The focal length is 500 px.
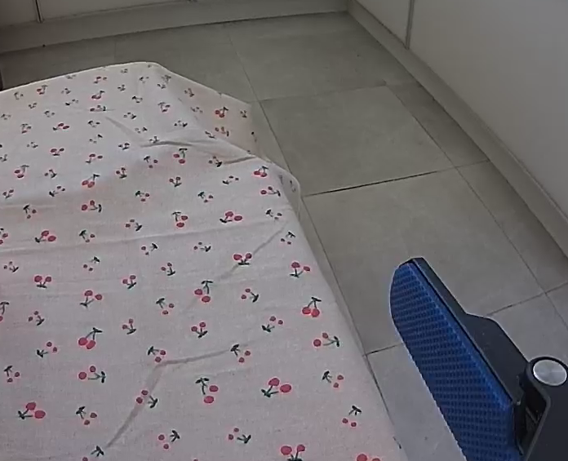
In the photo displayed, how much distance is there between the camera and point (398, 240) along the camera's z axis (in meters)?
0.749

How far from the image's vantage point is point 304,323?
33.8 cm

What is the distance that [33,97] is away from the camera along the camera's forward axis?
507mm

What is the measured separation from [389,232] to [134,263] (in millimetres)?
478

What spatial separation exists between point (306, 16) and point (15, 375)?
1228 millimetres

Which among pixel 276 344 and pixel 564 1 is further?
pixel 564 1

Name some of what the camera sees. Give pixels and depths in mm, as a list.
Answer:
- desk [183, 243]: 382 mm

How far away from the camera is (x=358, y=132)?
0.934 metres

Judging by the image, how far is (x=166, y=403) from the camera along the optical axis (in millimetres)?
290

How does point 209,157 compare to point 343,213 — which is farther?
point 343,213

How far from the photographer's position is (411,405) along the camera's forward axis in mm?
564

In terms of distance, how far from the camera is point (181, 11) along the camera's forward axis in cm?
118.6

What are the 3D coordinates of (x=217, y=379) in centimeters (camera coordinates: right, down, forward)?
(-3.8, 9.4, 30.5)

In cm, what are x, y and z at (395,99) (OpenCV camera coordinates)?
(24.1, -26.7, 102.4)

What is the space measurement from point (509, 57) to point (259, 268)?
1.883 feet

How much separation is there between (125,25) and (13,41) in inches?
11.96

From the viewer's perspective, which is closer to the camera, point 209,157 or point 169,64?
point 209,157

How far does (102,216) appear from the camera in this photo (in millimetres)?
391
